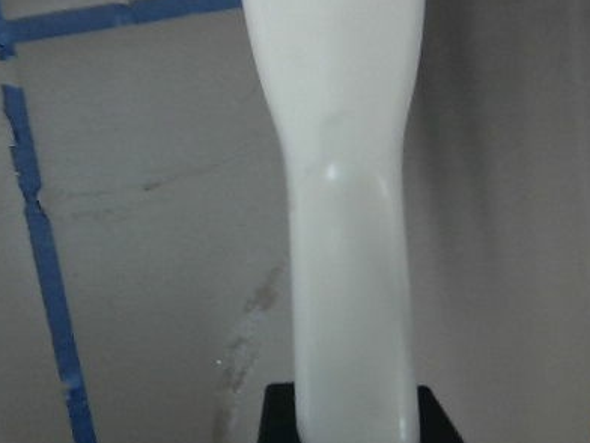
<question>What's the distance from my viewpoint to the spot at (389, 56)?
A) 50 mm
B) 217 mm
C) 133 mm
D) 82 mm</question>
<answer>C</answer>
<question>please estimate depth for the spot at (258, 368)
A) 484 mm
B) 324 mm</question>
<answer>B</answer>
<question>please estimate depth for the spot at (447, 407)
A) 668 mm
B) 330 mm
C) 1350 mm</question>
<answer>B</answer>
